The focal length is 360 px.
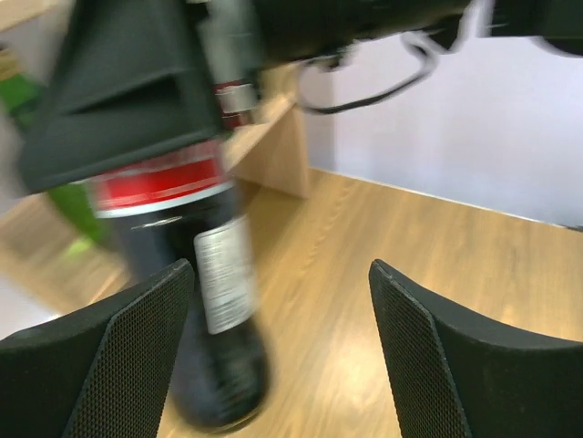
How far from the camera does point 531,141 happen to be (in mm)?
538

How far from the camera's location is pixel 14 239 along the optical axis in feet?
1.243

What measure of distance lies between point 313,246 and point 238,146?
226 millimetres

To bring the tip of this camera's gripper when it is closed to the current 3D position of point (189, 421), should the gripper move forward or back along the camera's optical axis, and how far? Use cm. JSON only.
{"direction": "forward", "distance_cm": 3.0}

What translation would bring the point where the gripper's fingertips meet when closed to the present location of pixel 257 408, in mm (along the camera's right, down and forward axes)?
(-13, 78, 37)

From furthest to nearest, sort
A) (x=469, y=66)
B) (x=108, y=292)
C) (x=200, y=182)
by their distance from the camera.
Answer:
(x=469, y=66), (x=108, y=292), (x=200, y=182)

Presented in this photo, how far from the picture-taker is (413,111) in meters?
0.592

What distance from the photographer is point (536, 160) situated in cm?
55.4

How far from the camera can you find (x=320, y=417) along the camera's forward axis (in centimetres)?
42.5

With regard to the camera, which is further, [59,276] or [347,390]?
[347,390]

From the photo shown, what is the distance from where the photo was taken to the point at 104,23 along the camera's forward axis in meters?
0.116

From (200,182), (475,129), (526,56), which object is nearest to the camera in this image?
(200,182)

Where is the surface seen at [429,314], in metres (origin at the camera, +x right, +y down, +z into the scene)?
(0.033, 0.022, 0.088)

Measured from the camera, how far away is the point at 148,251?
0.149 meters

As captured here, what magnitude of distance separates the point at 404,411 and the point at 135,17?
0.494ft

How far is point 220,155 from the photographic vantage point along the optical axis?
0.496 feet

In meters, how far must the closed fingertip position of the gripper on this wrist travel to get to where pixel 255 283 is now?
0.420

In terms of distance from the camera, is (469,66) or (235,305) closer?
(235,305)

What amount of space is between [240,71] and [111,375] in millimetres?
105

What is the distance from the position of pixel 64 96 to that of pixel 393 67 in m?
0.531

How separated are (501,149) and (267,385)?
0.553 metres

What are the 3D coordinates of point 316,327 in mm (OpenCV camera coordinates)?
(32, 145, 499)

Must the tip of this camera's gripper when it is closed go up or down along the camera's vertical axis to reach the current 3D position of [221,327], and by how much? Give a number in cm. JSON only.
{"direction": "down", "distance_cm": 2.9}

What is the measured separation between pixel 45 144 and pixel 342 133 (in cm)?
60.7

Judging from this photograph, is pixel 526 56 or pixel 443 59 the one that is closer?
pixel 526 56

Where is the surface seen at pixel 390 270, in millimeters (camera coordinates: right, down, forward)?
(34, 17, 127)

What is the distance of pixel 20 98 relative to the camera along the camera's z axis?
0.242 m
